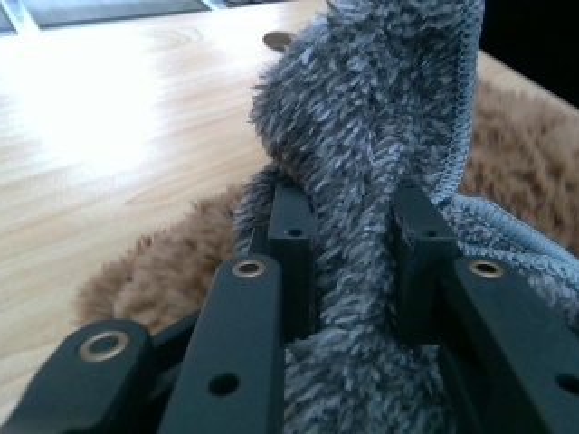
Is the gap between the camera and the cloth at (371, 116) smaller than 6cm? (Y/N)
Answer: N
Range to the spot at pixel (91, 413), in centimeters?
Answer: 5.0cm
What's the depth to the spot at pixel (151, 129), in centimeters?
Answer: 29.5cm
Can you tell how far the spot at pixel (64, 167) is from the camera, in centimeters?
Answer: 25.8cm
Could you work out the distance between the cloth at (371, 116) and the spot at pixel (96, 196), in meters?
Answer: 0.202m
